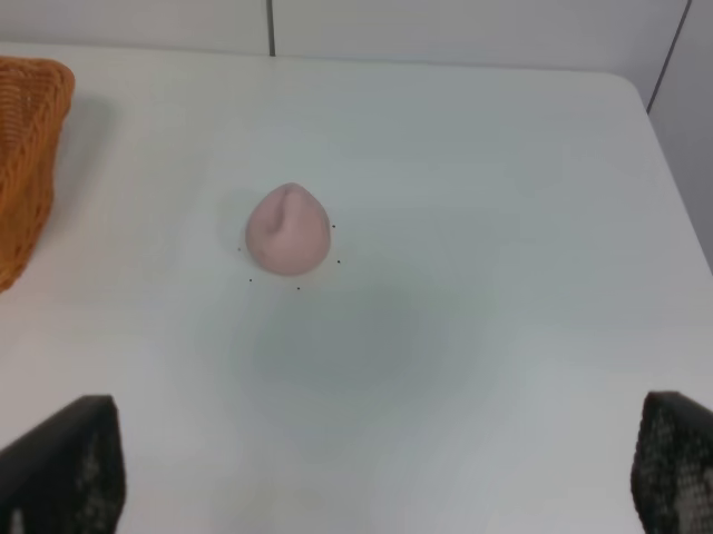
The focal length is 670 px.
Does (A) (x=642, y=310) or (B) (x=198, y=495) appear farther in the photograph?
(A) (x=642, y=310)

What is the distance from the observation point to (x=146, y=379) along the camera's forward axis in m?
0.421

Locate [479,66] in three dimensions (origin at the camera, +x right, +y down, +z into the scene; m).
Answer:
(0.125, -0.205, 0.675)

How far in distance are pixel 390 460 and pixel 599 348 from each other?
0.161 meters

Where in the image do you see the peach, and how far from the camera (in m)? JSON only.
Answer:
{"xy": [289, 229], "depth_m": 0.461}

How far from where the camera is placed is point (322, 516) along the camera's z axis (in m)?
0.365

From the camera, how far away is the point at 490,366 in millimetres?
431

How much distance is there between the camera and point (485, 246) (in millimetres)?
501

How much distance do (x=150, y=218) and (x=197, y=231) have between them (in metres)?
0.040

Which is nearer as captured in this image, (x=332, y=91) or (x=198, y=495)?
(x=198, y=495)

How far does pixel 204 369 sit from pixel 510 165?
30.7cm

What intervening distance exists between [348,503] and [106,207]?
302 millimetres

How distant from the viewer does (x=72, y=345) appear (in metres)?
0.437

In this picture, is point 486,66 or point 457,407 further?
point 486,66

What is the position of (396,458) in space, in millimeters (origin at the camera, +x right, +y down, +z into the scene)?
(24, 108, 388)

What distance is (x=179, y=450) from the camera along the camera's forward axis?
1.279ft

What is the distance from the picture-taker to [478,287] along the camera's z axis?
0.475 metres

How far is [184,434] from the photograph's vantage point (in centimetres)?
39.6
